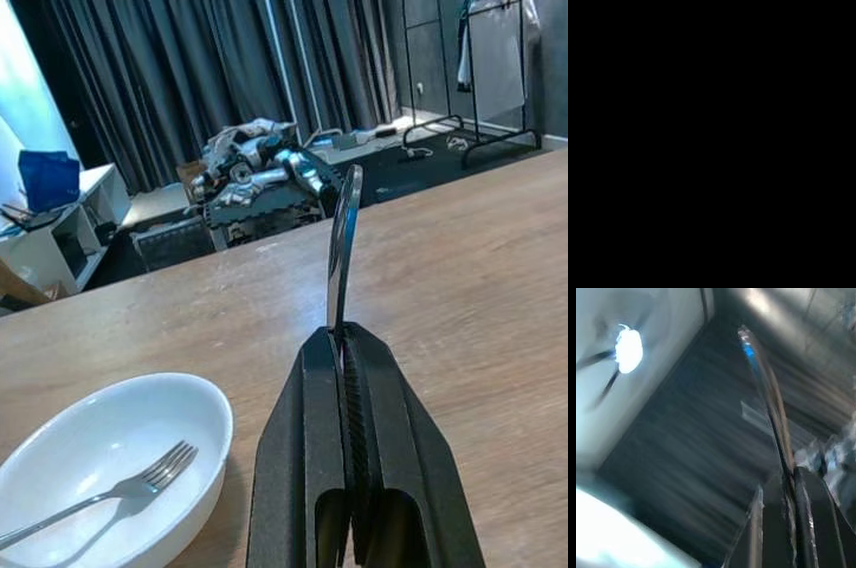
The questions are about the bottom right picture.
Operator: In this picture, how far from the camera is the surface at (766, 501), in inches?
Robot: Its depth is about 3.2 inches.
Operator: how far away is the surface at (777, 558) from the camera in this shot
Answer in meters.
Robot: The surface at (777, 558) sits about 0.068 meters away.
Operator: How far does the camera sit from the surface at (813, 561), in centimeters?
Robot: Approximately 6.6 centimeters.
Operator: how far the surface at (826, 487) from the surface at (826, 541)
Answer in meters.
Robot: 0.018 meters or so.
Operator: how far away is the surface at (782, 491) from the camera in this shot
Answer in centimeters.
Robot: 8.3 centimeters or so.
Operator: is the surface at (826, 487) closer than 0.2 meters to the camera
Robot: yes
